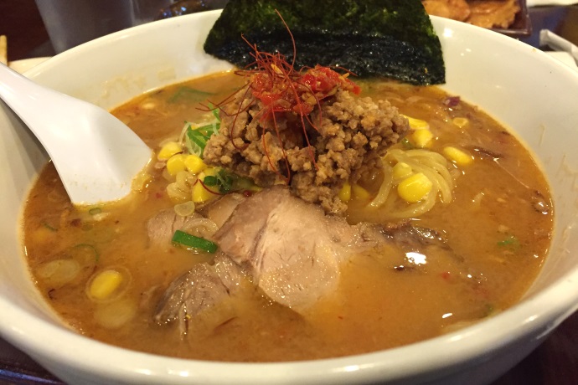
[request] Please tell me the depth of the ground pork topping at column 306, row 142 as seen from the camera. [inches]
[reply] Close to 9.1 inches.
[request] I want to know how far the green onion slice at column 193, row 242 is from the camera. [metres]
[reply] I'd estimate 0.226 metres.
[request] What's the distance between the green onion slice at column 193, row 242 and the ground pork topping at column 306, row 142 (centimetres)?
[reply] 5.2 centimetres or so.
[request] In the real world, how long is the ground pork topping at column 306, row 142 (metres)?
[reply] Probably 0.067 metres.
